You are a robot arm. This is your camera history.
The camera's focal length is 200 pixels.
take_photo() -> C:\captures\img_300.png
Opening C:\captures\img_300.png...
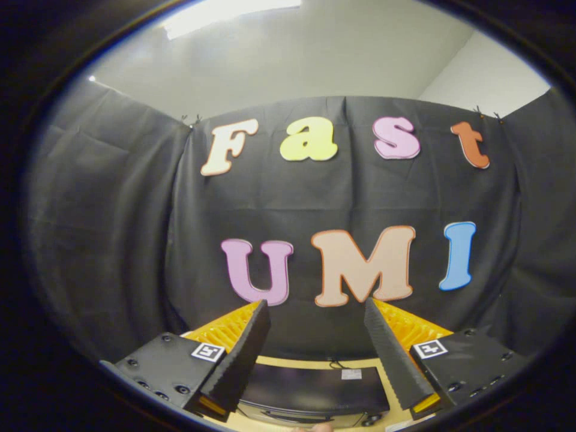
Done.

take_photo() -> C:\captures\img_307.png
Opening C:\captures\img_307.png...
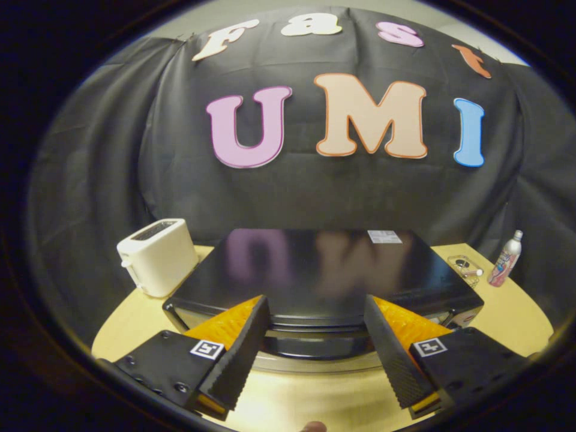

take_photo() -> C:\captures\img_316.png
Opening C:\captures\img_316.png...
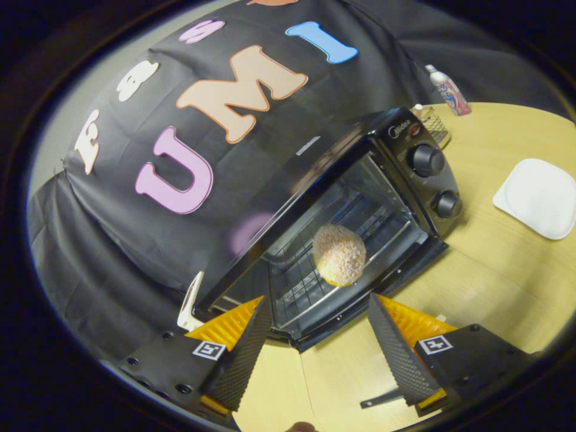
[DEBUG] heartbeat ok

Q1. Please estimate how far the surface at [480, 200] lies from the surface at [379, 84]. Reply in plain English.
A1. Between the surface at [480, 200] and the surface at [379, 84], the distance is 64.5 cm.

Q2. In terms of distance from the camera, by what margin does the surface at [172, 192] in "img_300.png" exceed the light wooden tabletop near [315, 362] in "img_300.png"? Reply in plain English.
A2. Measured from the camera, the surface at [172, 192] in "img_300.png" sits behind the light wooden tabletop near [315, 362] in "img_300.png" by 25.7 cm.

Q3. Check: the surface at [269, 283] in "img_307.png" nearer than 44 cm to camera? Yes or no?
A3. yes

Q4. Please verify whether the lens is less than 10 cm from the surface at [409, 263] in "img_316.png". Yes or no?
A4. no

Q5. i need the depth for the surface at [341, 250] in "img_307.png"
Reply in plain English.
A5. The depth of the surface at [341, 250] in "img_307.png" is 26.5 cm.

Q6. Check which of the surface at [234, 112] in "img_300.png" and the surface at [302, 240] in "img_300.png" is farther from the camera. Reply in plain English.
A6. Depth comparison of the surface at [234, 112] in "img_300.png" and the surface at [302, 240] in "img_300.png": the farther is the surface at [234, 112] in "img_300.png".

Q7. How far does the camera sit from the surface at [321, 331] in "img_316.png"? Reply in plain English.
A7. The distance from the camera to the surface at [321, 331] in "img_316.png" is 21.9 cm.

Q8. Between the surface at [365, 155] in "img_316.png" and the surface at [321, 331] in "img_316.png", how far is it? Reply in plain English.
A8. The distance of the surface at [321, 331] in "img_316.png" from the surface at [365, 155] in "img_316.png" is about 24.8 cm.

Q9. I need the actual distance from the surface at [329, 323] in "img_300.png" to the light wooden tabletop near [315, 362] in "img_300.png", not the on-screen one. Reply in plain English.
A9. Straight-line distance, the surface at [329, 323] in "img_300.png" to the light wooden tabletop near [315, 362] in "img_300.png": 24.9 cm.

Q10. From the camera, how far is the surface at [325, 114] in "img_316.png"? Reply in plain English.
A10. In camera coordinates, the surface at [325, 114] in "img_316.png" has a depth of 56.9 cm.

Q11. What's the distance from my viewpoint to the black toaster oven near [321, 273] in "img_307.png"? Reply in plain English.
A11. The z-distance from the camera to the black toaster oven near [321, 273] in "img_307.png" is 21.7 cm.

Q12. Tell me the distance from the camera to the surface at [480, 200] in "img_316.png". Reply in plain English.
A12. The picture puts the surface at [480, 200] in "img_316.png" at a depth of 18.4 cm.

